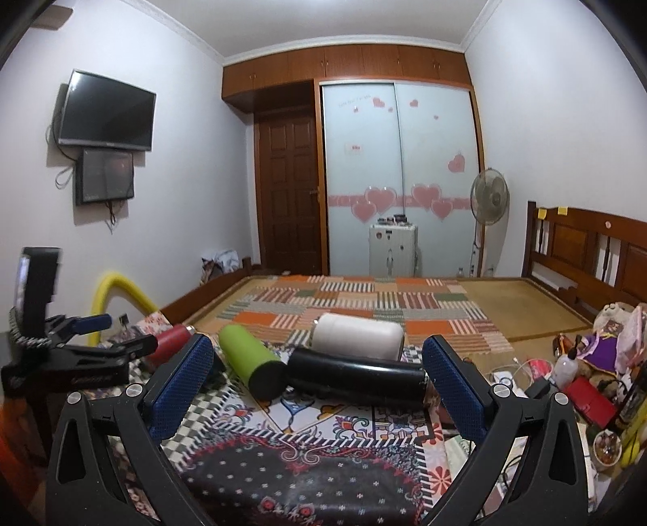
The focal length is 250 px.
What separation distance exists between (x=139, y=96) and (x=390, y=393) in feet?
6.160

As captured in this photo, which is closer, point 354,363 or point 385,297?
point 354,363

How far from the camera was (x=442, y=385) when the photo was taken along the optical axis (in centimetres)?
8.7

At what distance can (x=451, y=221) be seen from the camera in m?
2.040

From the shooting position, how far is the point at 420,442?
21.9 centimetres

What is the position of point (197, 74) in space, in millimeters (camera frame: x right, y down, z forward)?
(-1103, -1794, 1591)

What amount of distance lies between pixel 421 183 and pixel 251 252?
84.26 inches

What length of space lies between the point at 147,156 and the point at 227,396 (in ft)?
5.561

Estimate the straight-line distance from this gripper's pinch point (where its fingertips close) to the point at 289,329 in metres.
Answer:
0.811

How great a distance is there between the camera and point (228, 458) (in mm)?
206

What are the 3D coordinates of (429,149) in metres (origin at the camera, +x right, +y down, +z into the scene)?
(1.029, -1.080, 1.919)

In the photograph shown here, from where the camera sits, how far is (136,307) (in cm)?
128.5

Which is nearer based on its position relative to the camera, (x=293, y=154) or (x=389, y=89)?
(x=389, y=89)

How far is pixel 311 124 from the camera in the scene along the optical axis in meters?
2.619

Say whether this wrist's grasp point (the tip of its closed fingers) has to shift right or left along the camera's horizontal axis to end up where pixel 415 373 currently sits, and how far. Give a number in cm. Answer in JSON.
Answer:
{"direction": "right", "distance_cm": 11.8}

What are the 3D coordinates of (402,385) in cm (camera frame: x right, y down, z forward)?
(10.3, 14.0, 26.2)

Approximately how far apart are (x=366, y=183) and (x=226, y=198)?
143.8 centimetres

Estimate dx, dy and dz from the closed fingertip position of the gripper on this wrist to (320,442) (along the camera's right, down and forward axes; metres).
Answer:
(0.004, 0.166, 0.111)

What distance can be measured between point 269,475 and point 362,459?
4.00 inches

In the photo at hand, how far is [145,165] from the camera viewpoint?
1.296 metres

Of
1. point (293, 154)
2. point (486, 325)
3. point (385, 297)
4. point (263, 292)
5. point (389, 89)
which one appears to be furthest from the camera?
point (293, 154)

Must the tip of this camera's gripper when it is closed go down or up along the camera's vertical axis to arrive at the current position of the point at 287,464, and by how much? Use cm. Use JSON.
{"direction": "down", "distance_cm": 17.3}

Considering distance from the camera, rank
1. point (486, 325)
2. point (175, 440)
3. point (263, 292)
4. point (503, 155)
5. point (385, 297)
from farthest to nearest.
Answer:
point (503, 155) > point (263, 292) > point (385, 297) > point (486, 325) > point (175, 440)

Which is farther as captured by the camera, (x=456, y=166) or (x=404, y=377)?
(x=456, y=166)

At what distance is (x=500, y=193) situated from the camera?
4.667ft

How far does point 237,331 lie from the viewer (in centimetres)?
40.8

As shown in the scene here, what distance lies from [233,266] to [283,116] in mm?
1948
